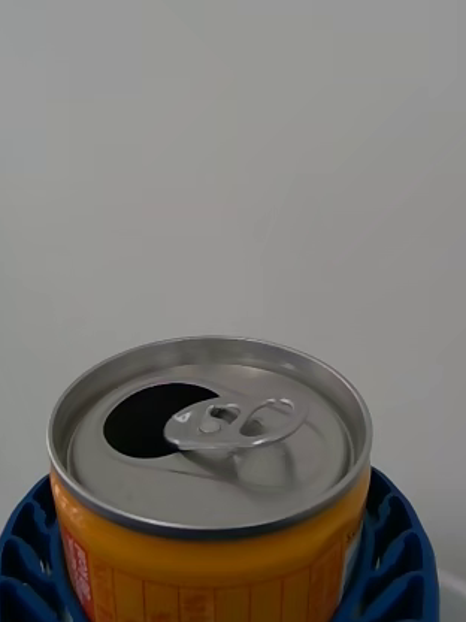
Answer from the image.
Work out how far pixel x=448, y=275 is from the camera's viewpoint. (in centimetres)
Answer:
23.0 centimetres.
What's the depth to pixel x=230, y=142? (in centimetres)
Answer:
25.8 centimetres.
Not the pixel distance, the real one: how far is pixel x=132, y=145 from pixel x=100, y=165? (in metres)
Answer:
0.027 metres.
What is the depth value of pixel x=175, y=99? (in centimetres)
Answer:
26.4 centimetres.
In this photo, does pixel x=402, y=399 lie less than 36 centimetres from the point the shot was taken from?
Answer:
Yes.
